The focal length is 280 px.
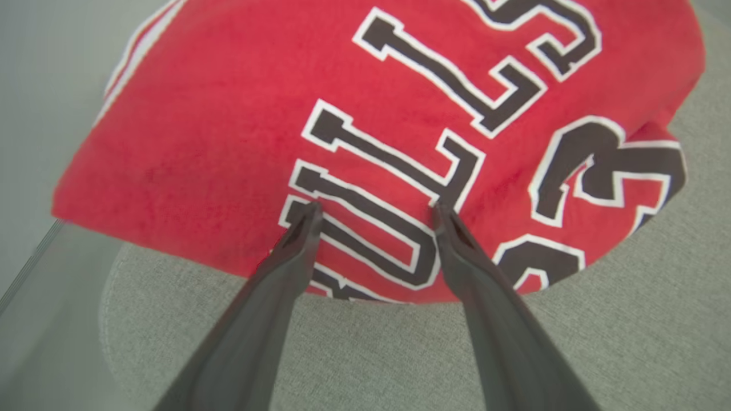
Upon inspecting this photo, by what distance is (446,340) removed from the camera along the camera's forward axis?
142 millimetres

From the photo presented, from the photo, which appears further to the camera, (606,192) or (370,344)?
(370,344)

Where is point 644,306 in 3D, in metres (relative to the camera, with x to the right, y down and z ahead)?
(0.156, 0.062, 0.149)

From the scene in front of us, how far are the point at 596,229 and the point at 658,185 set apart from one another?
0.094ft

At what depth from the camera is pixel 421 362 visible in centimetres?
14.0

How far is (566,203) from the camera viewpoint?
106mm

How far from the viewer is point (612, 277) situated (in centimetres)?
15.1

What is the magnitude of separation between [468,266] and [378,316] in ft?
0.270

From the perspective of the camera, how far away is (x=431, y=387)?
0.139 meters

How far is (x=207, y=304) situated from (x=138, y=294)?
0.044 m

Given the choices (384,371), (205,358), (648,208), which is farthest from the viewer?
(384,371)

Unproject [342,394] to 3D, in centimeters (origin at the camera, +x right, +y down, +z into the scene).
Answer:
(-1.2, 10.0, 13.8)

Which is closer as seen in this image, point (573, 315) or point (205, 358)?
point (205, 358)

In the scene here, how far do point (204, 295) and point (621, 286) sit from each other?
229 millimetres

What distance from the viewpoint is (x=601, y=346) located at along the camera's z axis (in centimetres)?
14.4

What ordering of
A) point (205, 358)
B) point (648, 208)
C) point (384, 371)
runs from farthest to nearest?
point (384, 371), point (648, 208), point (205, 358)

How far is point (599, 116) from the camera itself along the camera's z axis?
0.103 m

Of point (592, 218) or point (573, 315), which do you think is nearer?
point (592, 218)

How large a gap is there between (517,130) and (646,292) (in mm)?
134

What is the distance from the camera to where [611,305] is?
5.83 inches

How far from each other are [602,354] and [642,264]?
57 millimetres

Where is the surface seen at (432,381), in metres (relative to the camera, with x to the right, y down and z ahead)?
(0.033, 0.094, 0.139)

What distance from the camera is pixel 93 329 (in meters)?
0.154
